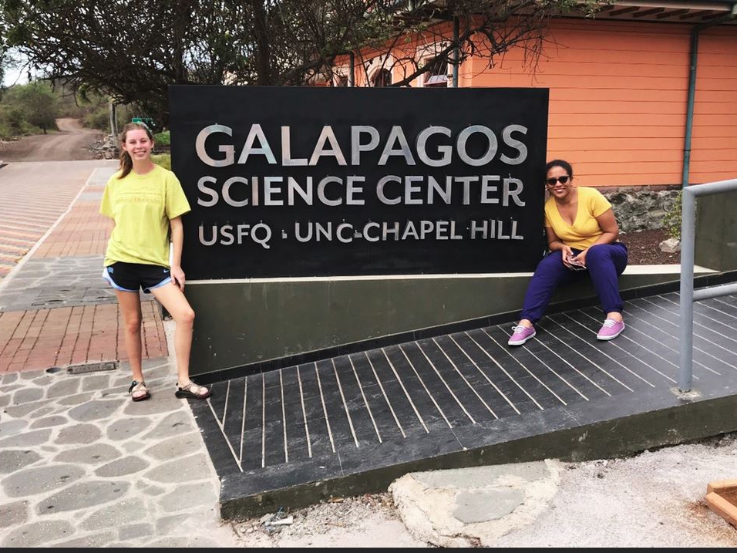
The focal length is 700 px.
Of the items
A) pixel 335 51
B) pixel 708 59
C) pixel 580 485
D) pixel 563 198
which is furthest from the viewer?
pixel 708 59

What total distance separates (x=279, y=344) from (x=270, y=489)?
183cm

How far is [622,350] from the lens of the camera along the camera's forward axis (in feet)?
14.4

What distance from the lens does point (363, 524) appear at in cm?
319

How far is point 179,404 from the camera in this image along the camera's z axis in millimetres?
4663

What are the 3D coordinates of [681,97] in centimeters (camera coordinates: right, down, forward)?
(460, -263, 1035)

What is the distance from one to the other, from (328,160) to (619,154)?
6559 mm

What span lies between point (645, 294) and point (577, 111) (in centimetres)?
517

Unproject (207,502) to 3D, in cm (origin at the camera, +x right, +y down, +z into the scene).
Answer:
(-80, 112, 343)

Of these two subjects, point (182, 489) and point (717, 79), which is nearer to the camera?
point (182, 489)

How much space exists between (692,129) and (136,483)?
9.70m

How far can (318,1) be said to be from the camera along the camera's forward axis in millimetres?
6306

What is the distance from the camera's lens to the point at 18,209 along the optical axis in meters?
18.3

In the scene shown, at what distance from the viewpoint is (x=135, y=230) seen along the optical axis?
444 centimetres

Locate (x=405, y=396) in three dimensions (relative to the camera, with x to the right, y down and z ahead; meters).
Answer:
(0.23, 0.73, 4.25)

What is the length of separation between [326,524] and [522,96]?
3.37 meters

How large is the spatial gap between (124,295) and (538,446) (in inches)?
110

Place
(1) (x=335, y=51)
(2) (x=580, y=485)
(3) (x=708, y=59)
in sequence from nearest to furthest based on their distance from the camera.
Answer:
(2) (x=580, y=485) < (1) (x=335, y=51) < (3) (x=708, y=59)

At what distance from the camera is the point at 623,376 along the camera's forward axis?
400cm

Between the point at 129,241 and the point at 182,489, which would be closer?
the point at 182,489

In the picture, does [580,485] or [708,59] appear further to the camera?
[708,59]

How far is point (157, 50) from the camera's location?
6.41 meters

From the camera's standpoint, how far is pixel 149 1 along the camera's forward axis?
20.2 feet
